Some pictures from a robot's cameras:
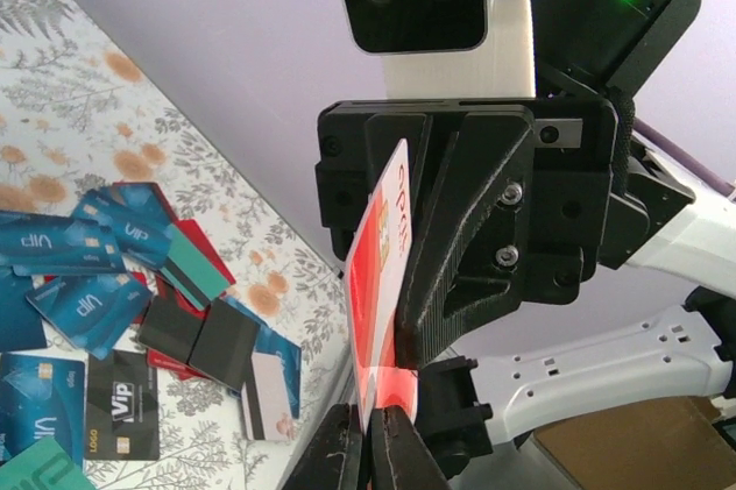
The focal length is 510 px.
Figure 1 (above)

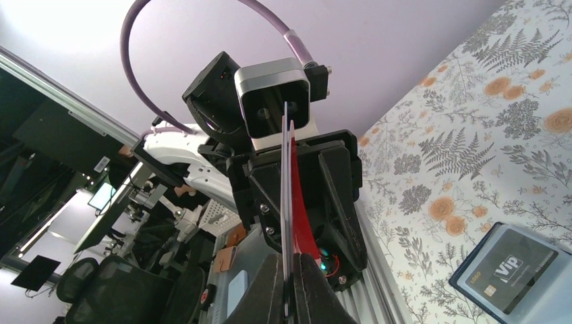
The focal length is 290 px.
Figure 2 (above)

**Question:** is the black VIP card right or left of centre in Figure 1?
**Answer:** left

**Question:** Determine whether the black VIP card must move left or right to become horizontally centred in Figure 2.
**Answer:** left

